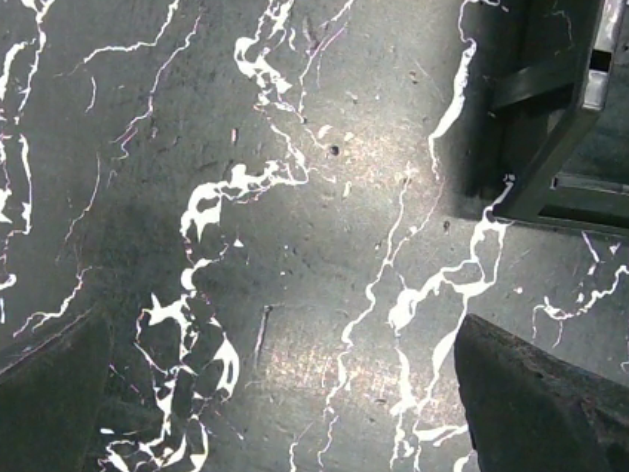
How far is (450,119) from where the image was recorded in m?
0.28

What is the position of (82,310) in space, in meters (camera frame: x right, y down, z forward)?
(-0.107, 0.035, 0.263)

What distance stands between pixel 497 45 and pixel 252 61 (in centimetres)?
11.5

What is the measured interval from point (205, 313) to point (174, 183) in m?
0.06

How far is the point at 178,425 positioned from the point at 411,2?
0.739ft

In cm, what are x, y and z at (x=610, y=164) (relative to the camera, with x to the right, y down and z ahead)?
(14.2, -3.4, 28.4)

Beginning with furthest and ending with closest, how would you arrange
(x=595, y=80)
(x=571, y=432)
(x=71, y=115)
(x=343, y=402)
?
1. (x=343, y=402)
2. (x=71, y=115)
3. (x=595, y=80)
4. (x=571, y=432)

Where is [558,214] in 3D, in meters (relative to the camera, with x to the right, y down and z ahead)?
(0.104, -0.009, 0.252)

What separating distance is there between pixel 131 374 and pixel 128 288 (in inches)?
1.61

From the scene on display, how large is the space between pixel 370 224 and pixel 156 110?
11.1cm

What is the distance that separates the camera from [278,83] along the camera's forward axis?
0.27 m

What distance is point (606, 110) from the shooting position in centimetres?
28.2

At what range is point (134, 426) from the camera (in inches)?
10.60

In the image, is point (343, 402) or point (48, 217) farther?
point (343, 402)

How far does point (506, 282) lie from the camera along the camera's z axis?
285mm

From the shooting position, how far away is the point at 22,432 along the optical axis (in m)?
0.10

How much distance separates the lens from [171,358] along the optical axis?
0.27 metres

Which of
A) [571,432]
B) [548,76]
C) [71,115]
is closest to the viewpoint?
[571,432]

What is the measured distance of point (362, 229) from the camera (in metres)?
0.28

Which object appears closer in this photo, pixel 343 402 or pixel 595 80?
pixel 595 80

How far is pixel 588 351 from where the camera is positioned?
29.3 centimetres

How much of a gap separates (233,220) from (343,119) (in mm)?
69

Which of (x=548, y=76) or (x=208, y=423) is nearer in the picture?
(x=548, y=76)
